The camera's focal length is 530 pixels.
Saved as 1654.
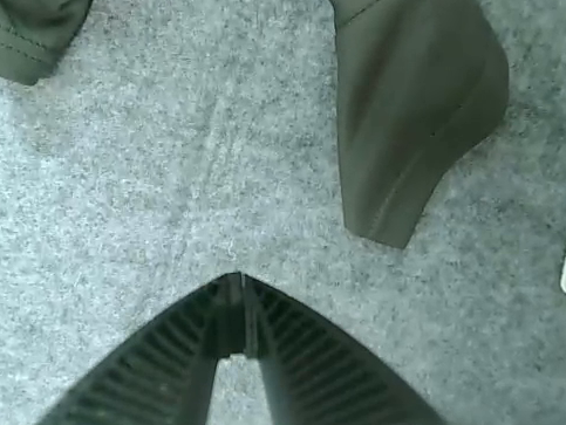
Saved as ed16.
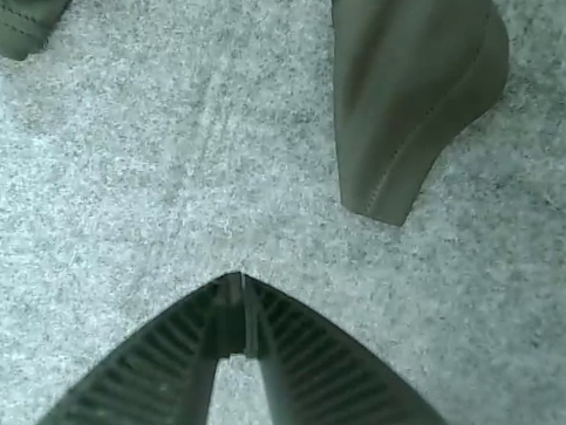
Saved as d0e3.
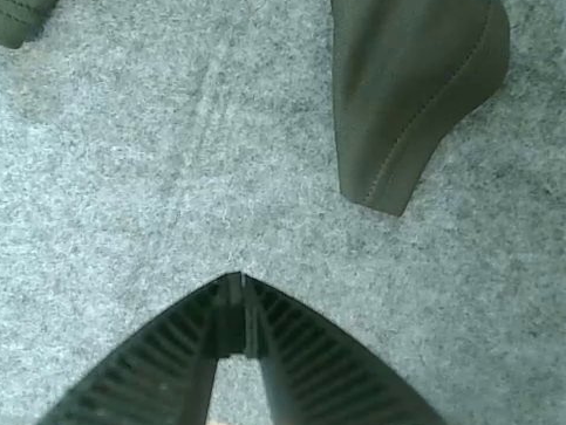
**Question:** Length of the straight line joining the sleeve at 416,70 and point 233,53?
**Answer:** About 2.9 in.

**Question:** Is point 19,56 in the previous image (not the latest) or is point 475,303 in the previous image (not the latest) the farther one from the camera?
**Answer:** Point 475,303 in the previous image (not the latest).

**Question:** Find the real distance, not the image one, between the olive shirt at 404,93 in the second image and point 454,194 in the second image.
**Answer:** About 2.2 in.

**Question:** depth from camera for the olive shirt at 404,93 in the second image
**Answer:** About 7.9 in.

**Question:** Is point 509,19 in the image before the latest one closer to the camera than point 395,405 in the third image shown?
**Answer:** Nope.

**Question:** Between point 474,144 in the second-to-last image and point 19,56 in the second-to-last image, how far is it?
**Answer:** About 7.4 in.

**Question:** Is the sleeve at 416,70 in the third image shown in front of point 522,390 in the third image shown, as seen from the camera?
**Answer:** Yep.

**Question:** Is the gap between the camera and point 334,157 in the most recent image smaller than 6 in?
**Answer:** Nope.

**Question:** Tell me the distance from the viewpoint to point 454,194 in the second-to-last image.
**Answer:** About 9.1 in.

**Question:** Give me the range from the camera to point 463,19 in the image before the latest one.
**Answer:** About 7.5 in.

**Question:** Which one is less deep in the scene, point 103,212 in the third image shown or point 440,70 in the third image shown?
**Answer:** Point 440,70 in the third image shown.

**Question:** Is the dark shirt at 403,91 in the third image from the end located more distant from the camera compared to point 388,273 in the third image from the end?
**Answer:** Nope.

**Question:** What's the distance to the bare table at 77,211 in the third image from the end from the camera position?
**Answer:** About 9.1 in.

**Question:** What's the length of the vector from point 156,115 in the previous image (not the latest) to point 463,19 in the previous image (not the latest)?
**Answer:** About 4.9 in.

